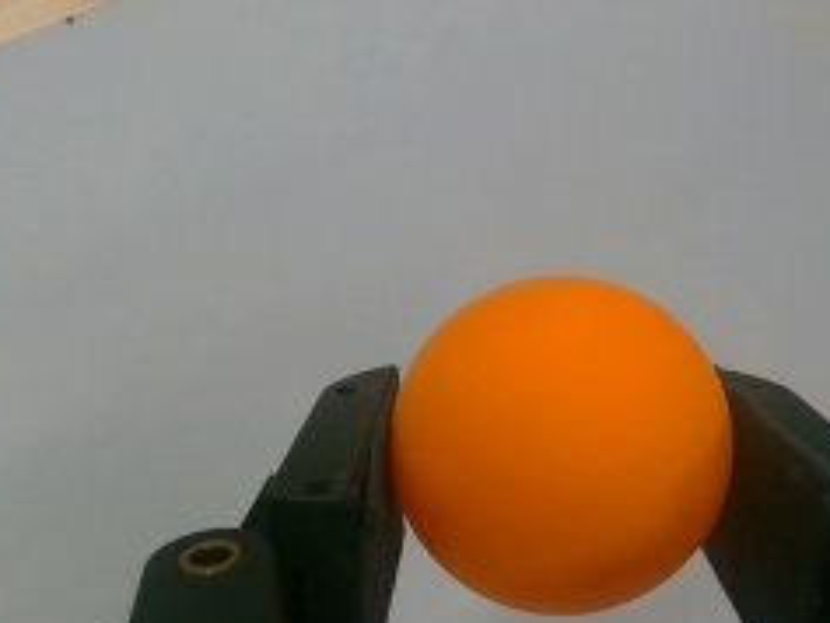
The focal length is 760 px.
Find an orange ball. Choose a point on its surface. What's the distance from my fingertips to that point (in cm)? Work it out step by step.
Where the fingertips would meet: pixel (540, 433), depth ≈ 11.2 cm
Orange ball: pixel (562, 414), depth ≈ 8.2 cm
Ahead = object depth - fingertip depth = 8.2 - 11.2 = -3.0 cm
Right of the fingertips ≈ 0.0 cm
Down from the fingertips ≈ -0.3 cm
Total distance = sqrt(ahead^2 + right^2 + down^2) = sqrt((-3.0)^2 + 0.0^2 + (-0.3)^2) = 3.0 cm
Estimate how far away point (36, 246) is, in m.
0.227
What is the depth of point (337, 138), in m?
0.263
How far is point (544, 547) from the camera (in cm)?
8.4
